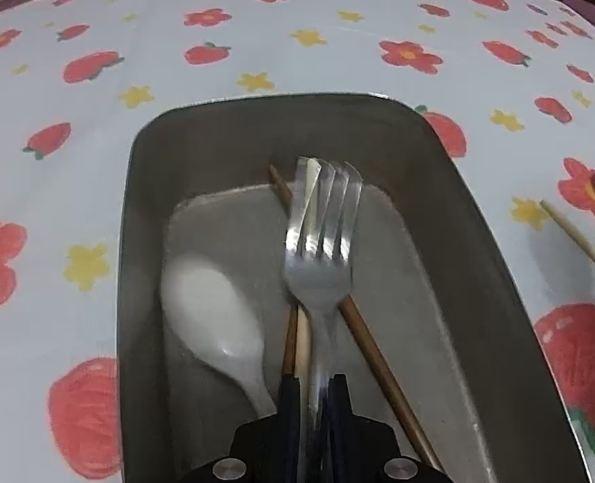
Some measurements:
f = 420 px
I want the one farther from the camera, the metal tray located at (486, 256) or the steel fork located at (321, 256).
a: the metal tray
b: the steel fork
b: the steel fork
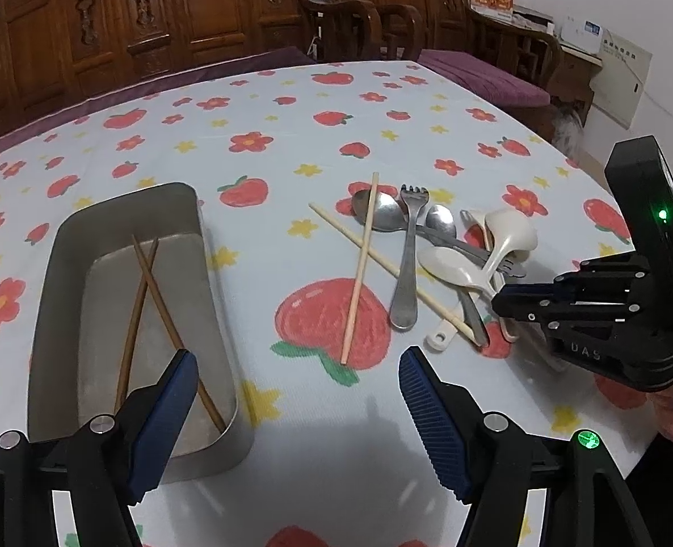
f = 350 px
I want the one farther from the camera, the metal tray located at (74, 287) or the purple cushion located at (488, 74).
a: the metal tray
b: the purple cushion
b: the purple cushion
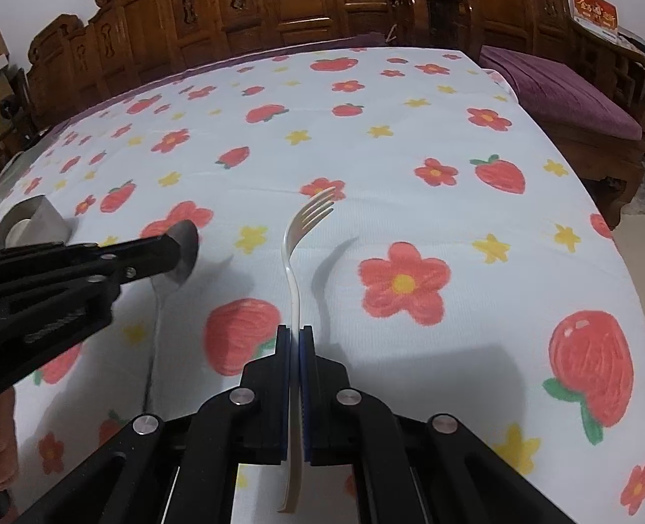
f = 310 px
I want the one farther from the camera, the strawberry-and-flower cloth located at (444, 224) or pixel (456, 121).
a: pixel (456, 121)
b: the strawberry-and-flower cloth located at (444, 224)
a: pixel (456, 121)
